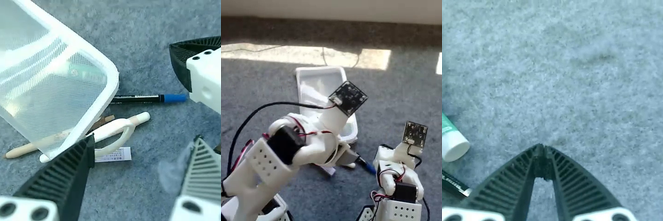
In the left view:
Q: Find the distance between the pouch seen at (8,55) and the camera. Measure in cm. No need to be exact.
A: Maybe 26 centimetres.
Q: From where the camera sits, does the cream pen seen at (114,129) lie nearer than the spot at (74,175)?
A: No.
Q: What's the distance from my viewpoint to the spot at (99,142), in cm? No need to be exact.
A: I'd say 25 centimetres.
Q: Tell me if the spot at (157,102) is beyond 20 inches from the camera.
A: No.
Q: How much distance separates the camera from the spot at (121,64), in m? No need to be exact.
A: 0.26 metres.
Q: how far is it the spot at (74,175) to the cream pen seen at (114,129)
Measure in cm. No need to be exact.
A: Estimated: 15 centimetres.
